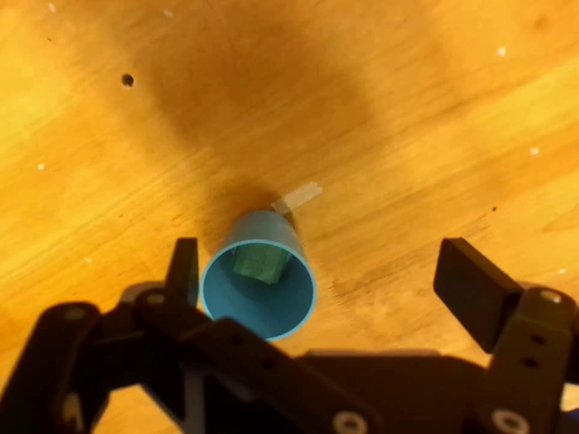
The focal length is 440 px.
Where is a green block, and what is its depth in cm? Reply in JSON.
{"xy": [261, 263], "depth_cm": 34.4}
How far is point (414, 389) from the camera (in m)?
0.085
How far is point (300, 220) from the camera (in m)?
0.354
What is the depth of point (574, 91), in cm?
30.3
